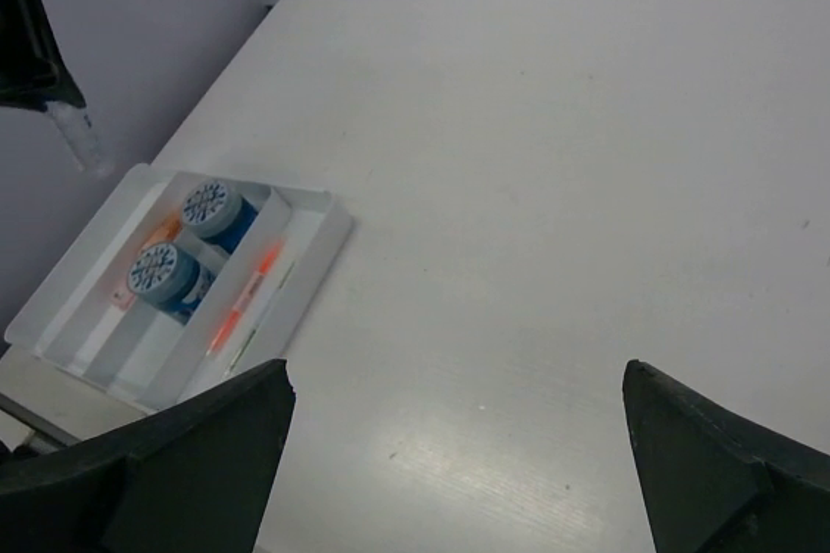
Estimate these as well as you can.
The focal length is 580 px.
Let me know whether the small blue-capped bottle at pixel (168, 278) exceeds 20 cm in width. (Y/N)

N

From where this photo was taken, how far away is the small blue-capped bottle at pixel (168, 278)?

approx. 55.7 cm

